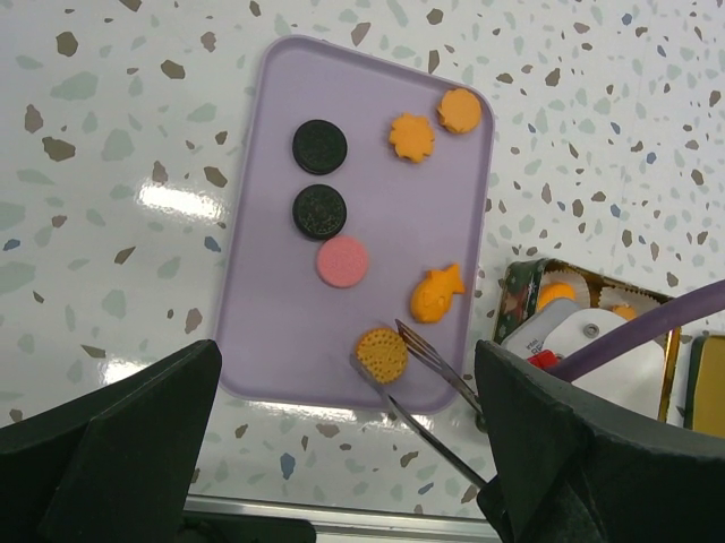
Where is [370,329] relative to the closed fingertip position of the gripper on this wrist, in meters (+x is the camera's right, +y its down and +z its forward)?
(0.009, 0.023, 0.240)

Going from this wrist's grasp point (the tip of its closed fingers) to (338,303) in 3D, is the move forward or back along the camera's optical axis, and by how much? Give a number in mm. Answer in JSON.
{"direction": "forward", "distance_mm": 233}

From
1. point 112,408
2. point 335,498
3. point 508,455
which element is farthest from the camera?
point 335,498

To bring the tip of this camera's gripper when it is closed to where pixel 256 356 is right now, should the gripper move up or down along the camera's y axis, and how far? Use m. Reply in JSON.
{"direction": "down", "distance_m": 0.043}

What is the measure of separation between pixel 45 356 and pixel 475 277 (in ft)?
1.15

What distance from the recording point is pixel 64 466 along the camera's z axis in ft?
0.23

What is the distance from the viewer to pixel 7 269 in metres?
0.32

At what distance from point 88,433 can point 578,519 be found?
0.289 feet

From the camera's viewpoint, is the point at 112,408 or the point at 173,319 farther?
the point at 173,319

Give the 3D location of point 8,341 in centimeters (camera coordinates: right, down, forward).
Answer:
(-26.1, 4.8, 31.6)

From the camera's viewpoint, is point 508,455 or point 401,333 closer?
point 508,455

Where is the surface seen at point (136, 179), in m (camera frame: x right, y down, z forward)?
(-0.183, -0.075, 0.343)

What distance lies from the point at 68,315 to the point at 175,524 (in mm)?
280

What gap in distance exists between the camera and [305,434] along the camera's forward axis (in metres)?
0.37

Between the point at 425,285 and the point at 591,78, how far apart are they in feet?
0.99

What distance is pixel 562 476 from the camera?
0.08 m

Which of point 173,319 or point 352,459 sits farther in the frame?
point 352,459

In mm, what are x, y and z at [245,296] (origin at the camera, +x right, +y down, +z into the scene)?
(-102, 18, 361)

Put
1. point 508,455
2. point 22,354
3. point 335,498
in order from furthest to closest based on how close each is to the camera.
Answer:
1. point 335,498
2. point 22,354
3. point 508,455

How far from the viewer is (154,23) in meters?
0.35

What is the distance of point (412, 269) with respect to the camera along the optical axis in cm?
40.2

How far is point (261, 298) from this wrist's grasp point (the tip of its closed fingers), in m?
0.23

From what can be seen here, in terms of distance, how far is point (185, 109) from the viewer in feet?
1.17

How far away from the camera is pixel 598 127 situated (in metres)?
0.47

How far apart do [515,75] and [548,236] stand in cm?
16.8

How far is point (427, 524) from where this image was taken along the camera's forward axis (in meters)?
0.40

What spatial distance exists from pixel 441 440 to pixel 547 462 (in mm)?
338
